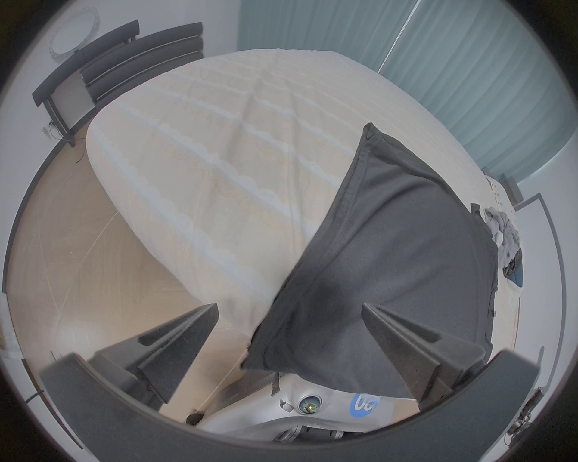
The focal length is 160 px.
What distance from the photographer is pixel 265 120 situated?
0.201 meters

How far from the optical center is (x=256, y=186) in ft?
0.531

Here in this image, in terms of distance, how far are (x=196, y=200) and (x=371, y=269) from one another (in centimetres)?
18.9

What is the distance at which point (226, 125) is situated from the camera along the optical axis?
18.1cm

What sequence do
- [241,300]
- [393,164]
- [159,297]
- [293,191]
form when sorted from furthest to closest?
[159,297], [393,164], [293,191], [241,300]

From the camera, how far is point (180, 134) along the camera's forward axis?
0.535ft

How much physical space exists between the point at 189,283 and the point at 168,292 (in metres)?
0.473

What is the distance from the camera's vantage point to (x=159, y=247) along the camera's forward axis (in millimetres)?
132

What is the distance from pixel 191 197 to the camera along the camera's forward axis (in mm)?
142

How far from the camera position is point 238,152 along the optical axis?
171mm

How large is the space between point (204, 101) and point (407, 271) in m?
0.385

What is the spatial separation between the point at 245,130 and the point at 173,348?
0.233 metres

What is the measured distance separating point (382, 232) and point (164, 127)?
0.323 m

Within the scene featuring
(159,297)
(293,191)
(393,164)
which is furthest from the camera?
(159,297)

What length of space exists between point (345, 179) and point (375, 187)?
0.044 meters

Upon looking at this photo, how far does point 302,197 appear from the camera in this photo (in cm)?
16.9

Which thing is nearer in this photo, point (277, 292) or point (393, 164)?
point (277, 292)

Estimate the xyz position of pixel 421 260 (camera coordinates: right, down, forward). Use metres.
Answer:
(0.174, 0.038, 0.165)

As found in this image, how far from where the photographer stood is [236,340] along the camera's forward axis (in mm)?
452

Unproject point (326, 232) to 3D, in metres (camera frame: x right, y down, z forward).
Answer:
(0.040, 0.001, 0.157)

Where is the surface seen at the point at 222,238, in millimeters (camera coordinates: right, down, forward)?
(-60, 7, 137)

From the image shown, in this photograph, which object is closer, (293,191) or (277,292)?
(277,292)

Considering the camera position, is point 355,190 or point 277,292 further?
point 355,190
